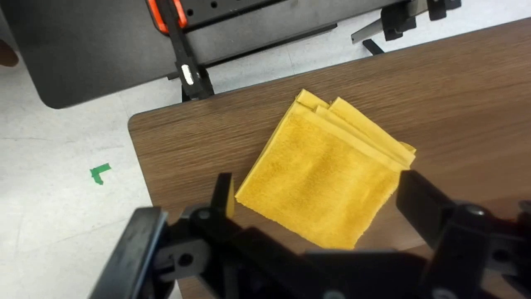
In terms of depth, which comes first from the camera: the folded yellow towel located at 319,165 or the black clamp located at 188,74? The black clamp
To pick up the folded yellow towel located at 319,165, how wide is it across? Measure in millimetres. 187 millimetres
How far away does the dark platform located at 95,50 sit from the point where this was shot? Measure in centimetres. 32.5 centimetres
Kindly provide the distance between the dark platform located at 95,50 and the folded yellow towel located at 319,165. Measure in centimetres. 30.2 centimetres
